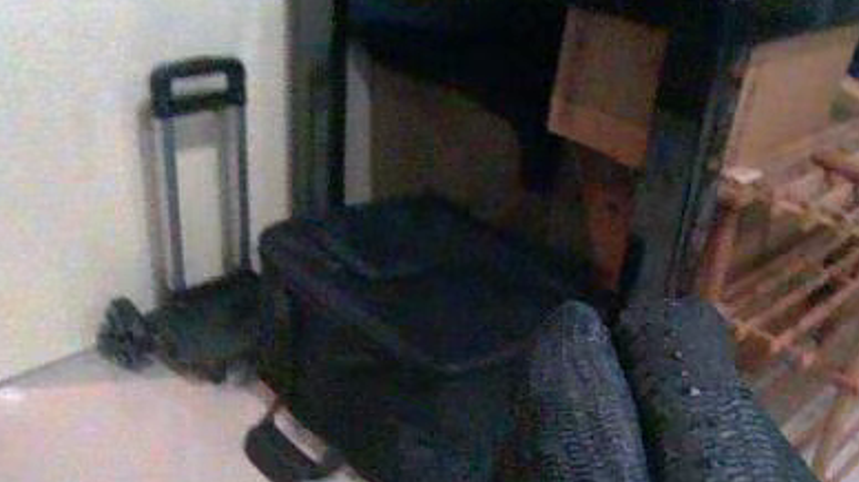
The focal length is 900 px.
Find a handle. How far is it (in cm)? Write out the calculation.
Location: (169, 102)
Endpoints: (152, 94), (243, 78)
Size in pixels = √((243 − 152)² + (94 − 78)²) = 92 px
Actual size ≈ 13.2 cm
Depth = focal length × actual size ÷ size in pixels = 900 × 13.2 ÷ 92 = 129.1 cm
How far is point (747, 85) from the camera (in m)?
1.063
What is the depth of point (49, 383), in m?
1.190
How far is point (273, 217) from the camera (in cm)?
142.9
